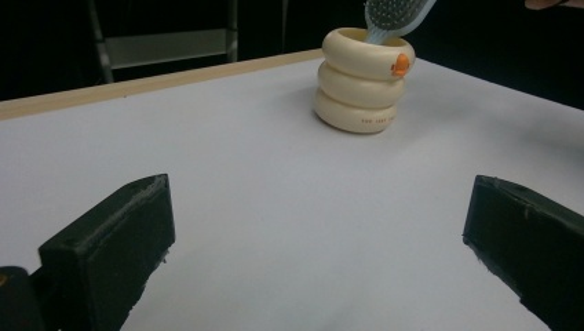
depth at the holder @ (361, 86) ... 0.31 m
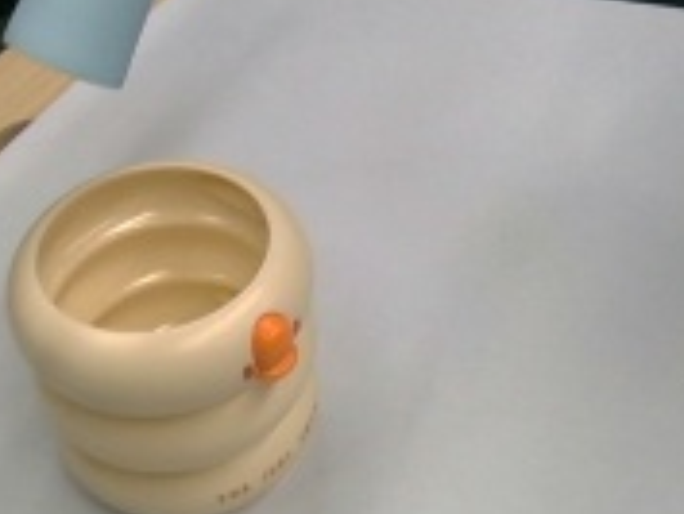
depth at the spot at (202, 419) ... 0.27 m
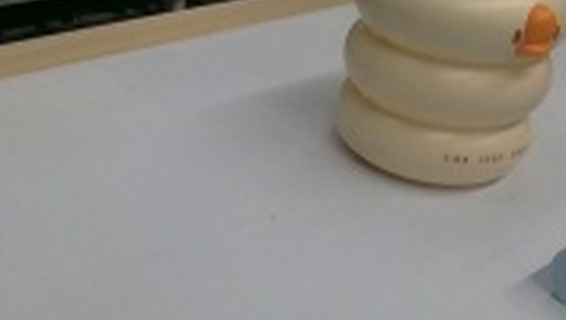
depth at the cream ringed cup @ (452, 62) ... 0.32 m
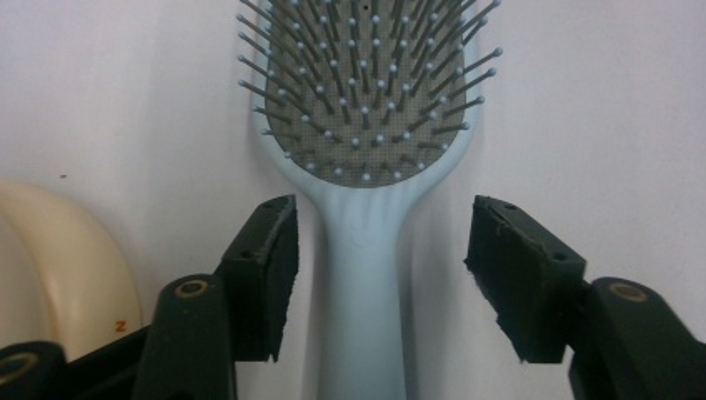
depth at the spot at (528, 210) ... 0.12 m
